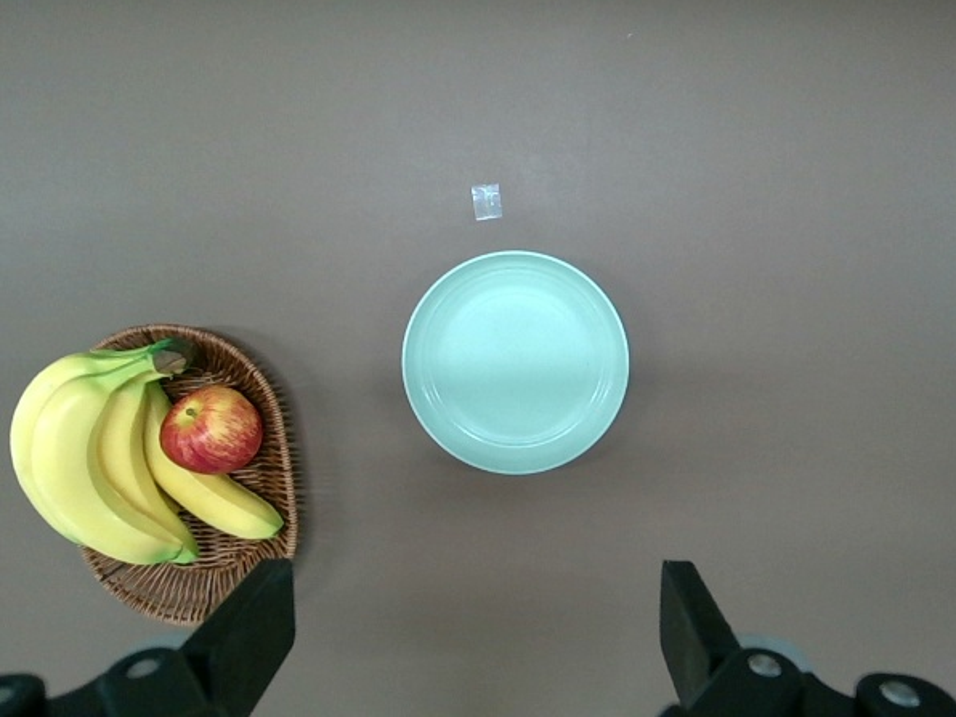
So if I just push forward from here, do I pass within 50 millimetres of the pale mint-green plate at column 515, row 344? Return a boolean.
True
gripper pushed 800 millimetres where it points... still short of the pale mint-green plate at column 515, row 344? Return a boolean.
False
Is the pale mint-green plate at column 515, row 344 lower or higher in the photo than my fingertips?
Higher
